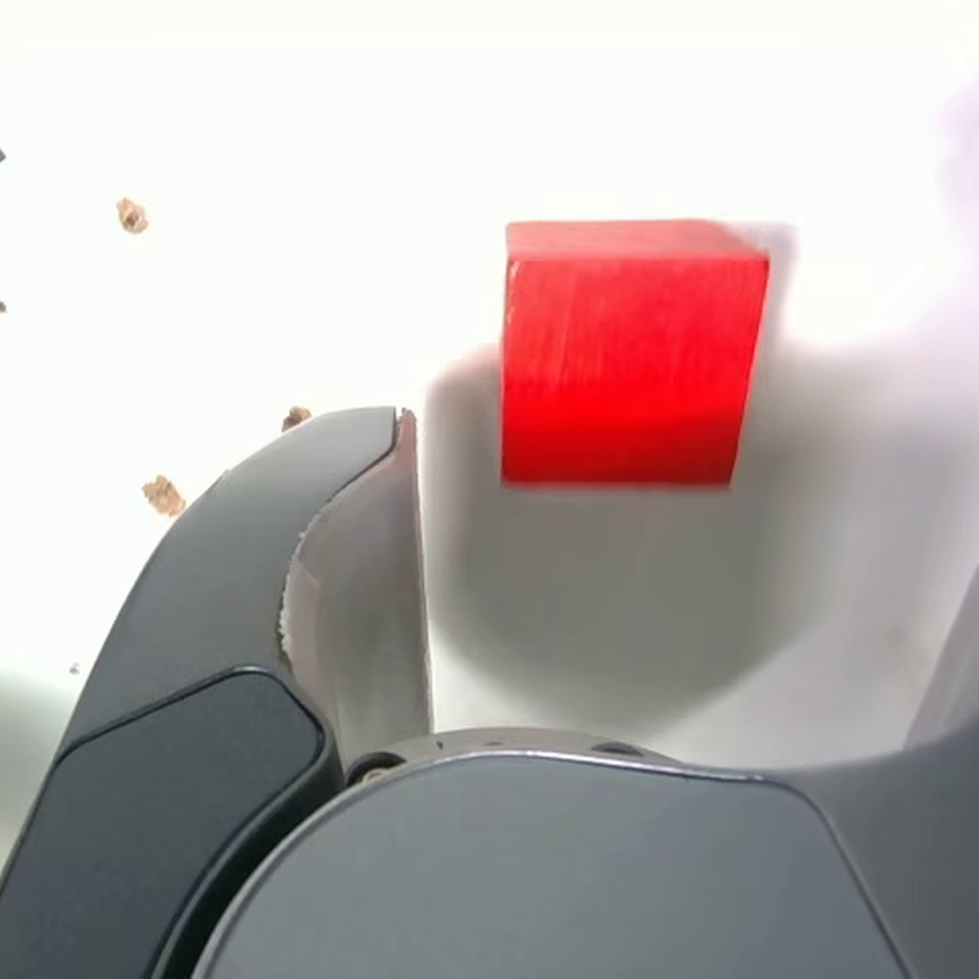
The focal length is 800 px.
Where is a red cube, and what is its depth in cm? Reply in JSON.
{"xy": [631, 325], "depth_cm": 13.5}
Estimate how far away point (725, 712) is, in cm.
20.6
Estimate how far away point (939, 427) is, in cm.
16.7
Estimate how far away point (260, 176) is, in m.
0.16
